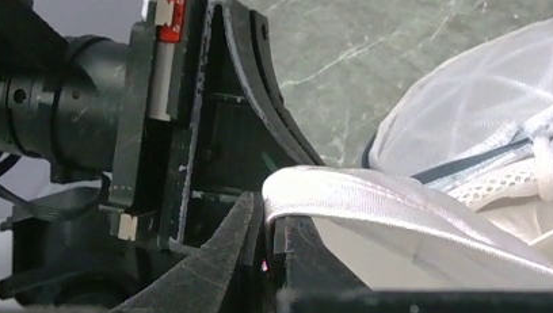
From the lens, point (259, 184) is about 9.3 inches away.
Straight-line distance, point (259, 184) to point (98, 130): 2.7 inches.
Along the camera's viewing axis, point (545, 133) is 9.3 inches out.
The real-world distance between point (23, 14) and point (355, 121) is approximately 10.4 inches.
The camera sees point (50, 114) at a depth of 9.4 inches.
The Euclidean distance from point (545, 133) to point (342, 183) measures 5.4 inches.
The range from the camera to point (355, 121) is 17.1 inches.
